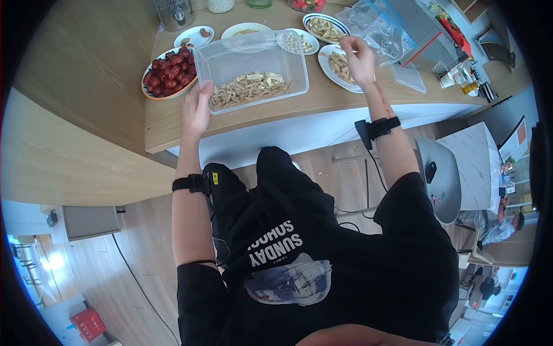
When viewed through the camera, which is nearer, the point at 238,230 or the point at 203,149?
the point at 238,230

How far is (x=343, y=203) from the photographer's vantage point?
4.128 ft

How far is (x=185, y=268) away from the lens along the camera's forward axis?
0.246m

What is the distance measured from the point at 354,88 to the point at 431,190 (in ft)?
2.024

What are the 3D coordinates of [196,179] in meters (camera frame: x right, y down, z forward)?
(-0.145, 0.024, 0.315)

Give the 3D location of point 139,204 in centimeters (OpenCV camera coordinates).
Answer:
(-106.9, 29.6, 110.9)

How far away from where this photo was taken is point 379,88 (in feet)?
1.008

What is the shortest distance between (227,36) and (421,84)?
0.771m

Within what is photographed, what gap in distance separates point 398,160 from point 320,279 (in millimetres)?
267

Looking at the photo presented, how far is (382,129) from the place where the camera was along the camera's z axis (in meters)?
0.316

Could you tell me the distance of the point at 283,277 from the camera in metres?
0.268

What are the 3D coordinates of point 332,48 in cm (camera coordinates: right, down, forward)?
(18.5, -36.9, 44.0)

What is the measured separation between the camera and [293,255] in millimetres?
339

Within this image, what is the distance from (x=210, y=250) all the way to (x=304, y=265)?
0.173 meters

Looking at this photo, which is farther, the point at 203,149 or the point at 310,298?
the point at 203,149

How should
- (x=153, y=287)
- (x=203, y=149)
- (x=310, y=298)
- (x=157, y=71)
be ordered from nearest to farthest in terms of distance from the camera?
(x=310, y=298)
(x=157, y=71)
(x=203, y=149)
(x=153, y=287)

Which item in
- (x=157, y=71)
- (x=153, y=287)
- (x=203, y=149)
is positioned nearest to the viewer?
(x=157, y=71)

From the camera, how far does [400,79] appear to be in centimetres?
46.9

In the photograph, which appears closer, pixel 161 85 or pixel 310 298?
pixel 310 298

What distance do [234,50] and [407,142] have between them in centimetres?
46.7

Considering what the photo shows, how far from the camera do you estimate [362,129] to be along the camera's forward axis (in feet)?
1.178

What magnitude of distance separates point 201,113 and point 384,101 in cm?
37.4

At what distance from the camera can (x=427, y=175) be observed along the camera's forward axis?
54.4 centimetres
